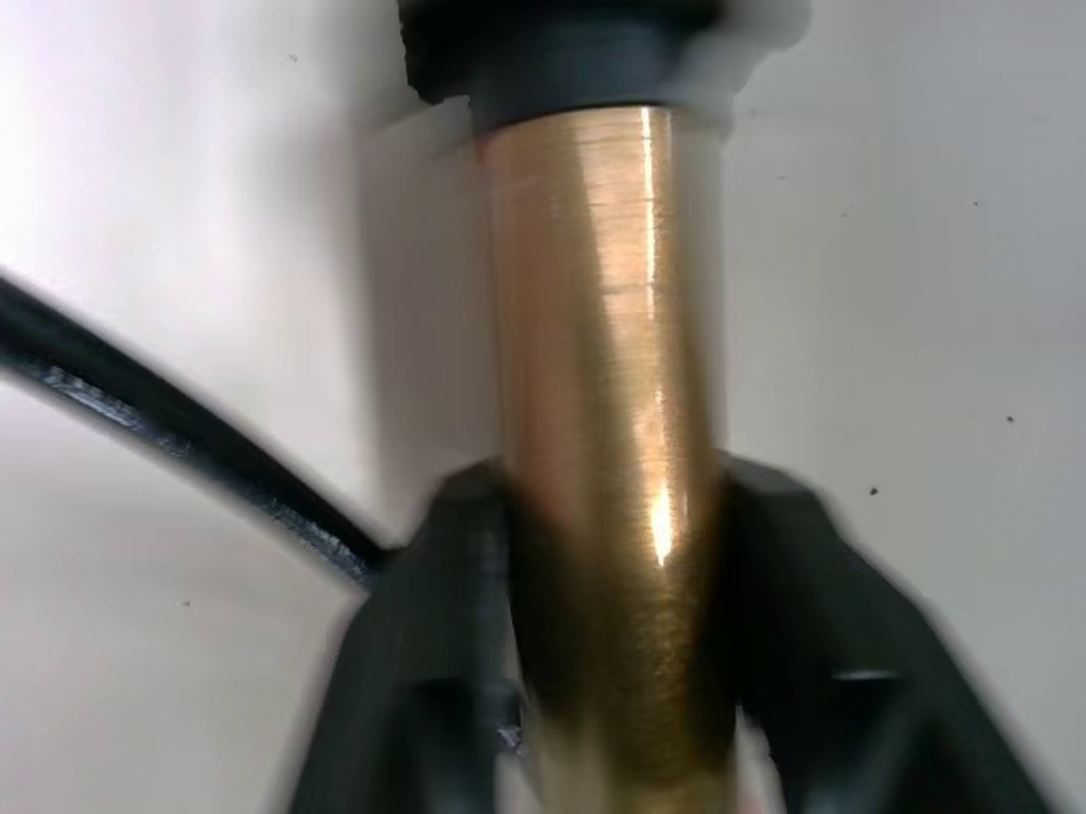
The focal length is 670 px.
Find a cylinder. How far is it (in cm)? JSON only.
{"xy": [608, 458], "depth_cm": 7.3}
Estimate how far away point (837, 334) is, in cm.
9.9
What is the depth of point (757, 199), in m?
0.10
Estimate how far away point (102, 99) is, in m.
0.09
